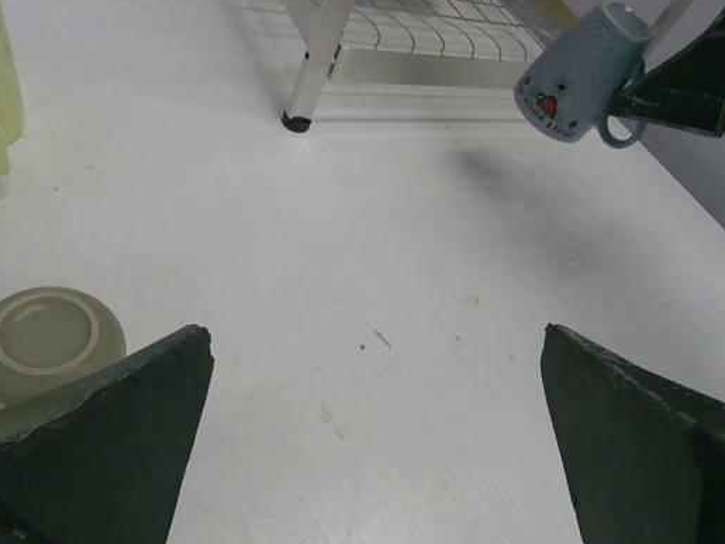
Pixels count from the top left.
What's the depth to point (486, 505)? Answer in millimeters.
312 millimeters or so.
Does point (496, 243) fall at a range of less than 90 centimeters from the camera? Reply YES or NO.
YES
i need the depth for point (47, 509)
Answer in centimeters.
7.8 centimeters or so.
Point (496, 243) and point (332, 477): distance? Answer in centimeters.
24.5 centimeters
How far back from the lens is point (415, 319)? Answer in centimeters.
It's roughly 37.6 centimeters from the lens.
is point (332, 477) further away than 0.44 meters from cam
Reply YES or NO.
NO
